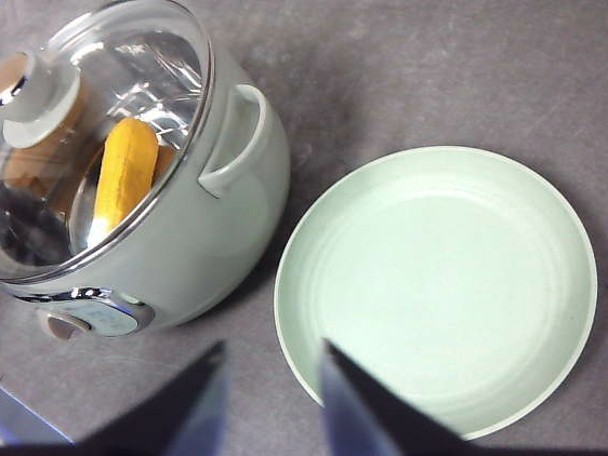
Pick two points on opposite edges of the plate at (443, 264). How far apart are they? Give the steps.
True size ≈ 19.8 cm
Edges: (285, 248), (590, 322)
Size in the image = √((590 − 285)² + (322 − 248)²) = 314 px
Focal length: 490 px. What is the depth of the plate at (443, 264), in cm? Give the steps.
Depth = focal length × true size ÷ size in the image = 490 × 19.8 ÷ 314 = 30.9 cm
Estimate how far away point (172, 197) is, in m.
0.30
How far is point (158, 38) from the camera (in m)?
0.40
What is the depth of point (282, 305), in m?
0.36
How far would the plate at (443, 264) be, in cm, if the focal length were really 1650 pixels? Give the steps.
Depth = focal length × true size ÷ size in the image = 1650 × 19.8 ÷ 314 = 104.0 cm
